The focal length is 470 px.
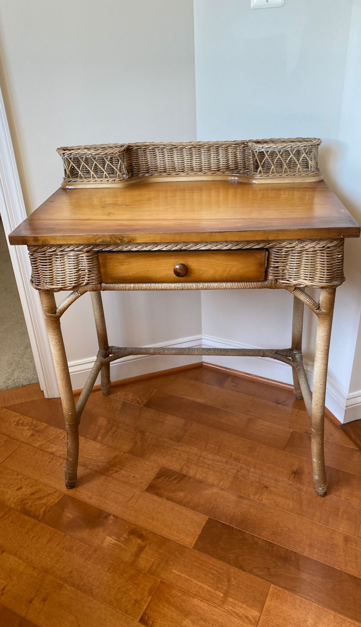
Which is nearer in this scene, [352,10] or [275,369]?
[352,10]

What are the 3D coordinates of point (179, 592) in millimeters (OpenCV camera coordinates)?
(-2, 693, 1174)

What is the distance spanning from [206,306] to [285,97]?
0.83 meters

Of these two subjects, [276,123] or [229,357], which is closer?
[276,123]

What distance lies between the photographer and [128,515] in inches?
54.5

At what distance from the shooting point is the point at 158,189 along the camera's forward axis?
4.67 ft

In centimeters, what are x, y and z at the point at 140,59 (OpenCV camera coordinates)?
(-13, -83, 155)

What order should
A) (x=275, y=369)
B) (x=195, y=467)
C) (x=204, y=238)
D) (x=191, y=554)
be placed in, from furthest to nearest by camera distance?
1. (x=275, y=369)
2. (x=195, y=467)
3. (x=191, y=554)
4. (x=204, y=238)

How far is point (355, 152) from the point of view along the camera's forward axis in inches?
55.1

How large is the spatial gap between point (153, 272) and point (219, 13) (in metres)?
0.93

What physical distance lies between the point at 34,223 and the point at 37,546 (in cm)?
88

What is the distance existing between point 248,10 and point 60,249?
98cm

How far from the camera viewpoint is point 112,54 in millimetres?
1524

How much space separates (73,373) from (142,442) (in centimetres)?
45

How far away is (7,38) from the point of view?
143 centimetres

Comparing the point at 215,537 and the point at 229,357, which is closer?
the point at 215,537

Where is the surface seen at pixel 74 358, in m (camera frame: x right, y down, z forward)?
(-0.43, 0.18, 1.91)

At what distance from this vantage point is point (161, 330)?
6.43 feet

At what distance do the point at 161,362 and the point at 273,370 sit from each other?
47 centimetres

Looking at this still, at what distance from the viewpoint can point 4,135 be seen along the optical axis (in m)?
1.50

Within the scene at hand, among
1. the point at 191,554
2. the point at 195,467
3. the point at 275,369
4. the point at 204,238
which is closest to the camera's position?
the point at 204,238

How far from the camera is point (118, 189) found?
4.72 feet

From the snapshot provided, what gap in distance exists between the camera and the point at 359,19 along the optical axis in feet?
4.27
